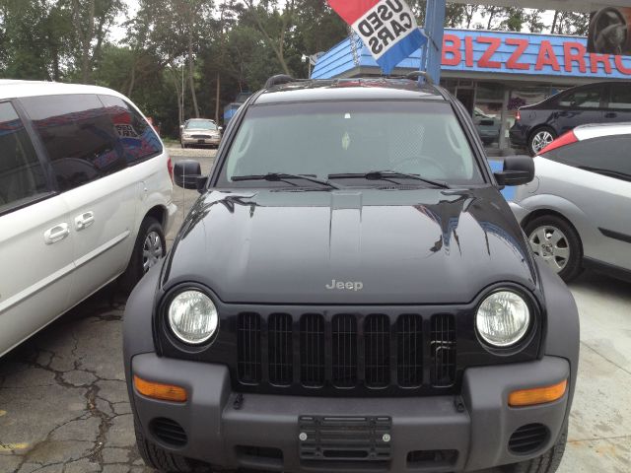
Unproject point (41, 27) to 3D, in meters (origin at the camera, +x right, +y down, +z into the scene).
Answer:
(-18.59, -14.24, 39.06)

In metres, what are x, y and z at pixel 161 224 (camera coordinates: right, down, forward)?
(-1.44, -0.11, 5.36)

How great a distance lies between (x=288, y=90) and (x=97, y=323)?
233 cm

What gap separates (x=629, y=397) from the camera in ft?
11.3

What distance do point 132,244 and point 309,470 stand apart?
123 inches

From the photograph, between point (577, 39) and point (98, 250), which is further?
point (577, 39)

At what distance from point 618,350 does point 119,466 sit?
344 centimetres

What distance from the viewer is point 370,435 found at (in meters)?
2.04

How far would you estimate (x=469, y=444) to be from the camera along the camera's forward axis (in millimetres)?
2031

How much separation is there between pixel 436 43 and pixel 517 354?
6.48 m

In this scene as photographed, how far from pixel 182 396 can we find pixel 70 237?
198 cm

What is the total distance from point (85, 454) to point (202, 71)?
50329 mm

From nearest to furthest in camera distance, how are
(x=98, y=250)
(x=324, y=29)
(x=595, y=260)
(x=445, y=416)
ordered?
(x=445, y=416) → (x=98, y=250) → (x=595, y=260) → (x=324, y=29)

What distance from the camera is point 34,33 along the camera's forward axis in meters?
39.2

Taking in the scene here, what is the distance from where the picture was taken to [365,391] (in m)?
2.17

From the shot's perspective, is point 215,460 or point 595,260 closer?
point 215,460

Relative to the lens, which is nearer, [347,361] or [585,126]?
[347,361]

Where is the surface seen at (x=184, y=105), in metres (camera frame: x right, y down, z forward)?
(-11.80, -11.80, 51.91)

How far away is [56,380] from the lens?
11.8ft

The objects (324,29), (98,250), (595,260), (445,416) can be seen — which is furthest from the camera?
(324,29)

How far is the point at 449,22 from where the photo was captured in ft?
135

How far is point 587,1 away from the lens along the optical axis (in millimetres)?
9930

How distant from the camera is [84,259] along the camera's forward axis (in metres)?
3.87
